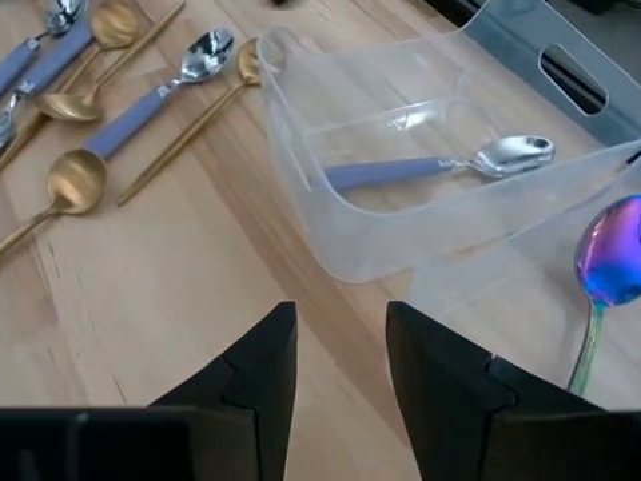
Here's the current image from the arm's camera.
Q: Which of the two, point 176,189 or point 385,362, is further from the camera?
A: Point 176,189.
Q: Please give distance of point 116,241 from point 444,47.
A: 312 mm.
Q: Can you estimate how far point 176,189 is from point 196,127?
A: 52 mm.
